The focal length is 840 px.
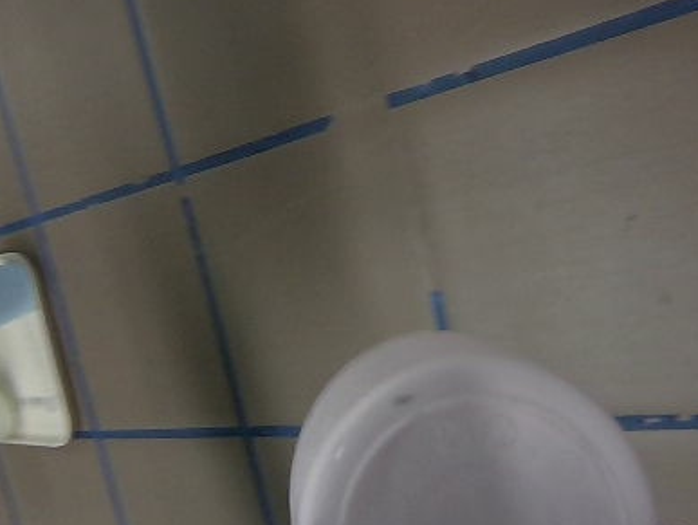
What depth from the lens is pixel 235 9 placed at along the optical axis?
65.0cm

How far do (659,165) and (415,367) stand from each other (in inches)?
14.89

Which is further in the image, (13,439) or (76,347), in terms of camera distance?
(13,439)

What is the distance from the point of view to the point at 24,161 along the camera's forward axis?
0.885 m

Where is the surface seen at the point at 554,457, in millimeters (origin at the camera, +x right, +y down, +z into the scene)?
(34, 32, 135)

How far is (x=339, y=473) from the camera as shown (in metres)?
0.137

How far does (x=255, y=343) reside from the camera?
729mm

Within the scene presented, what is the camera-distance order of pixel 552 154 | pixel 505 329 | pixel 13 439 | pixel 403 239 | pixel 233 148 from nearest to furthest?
pixel 552 154 < pixel 505 329 < pixel 403 239 < pixel 233 148 < pixel 13 439

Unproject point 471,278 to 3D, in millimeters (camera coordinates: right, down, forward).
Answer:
(84, 11, 572)

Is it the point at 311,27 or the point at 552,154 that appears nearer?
the point at 552,154

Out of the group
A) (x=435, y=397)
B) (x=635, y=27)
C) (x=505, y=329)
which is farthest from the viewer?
(x=505, y=329)

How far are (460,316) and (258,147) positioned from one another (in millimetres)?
215

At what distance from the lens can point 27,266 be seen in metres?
0.920

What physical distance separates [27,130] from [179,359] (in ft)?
0.933

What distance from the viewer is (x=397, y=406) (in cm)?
13.7

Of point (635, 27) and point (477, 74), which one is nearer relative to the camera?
point (635, 27)

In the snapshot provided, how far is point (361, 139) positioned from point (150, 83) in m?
0.229

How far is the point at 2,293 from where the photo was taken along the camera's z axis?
0.890 m

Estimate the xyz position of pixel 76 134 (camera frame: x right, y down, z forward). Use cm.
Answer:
(-25.8, -12.2, 81.8)

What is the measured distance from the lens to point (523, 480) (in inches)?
5.32

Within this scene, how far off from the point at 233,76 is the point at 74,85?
0.212 m

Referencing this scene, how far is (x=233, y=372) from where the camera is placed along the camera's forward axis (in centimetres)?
75.6

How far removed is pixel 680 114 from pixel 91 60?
0.534m
